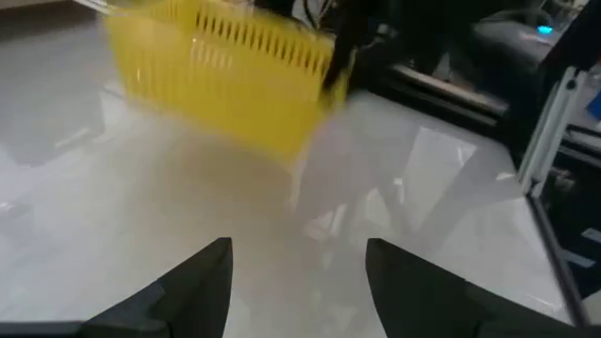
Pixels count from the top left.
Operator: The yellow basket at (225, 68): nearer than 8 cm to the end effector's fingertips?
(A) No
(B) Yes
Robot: (A)
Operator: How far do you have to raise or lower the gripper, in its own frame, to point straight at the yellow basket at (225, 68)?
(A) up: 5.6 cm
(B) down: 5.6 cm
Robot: (A)
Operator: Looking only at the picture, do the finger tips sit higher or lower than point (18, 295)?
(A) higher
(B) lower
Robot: (A)
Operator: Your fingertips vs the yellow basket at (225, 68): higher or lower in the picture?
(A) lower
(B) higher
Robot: (A)
